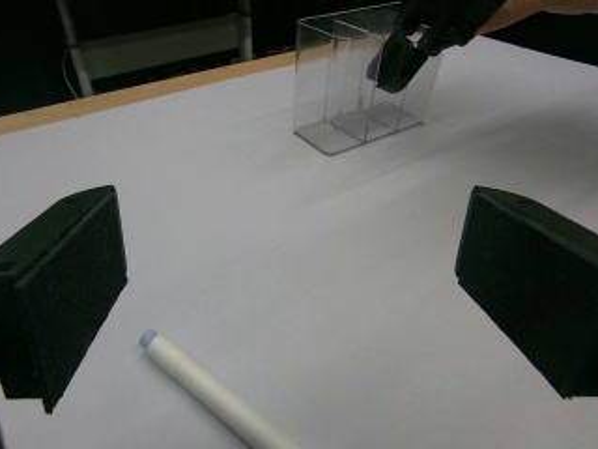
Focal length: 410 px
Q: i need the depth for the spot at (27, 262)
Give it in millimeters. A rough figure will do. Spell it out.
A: sixty-one millimetres
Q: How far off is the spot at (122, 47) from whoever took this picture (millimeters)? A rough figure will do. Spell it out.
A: one thousand six hundred forty-two millimetres
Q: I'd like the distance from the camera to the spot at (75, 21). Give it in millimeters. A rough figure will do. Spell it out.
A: one thousand five hundred nineteen millimetres
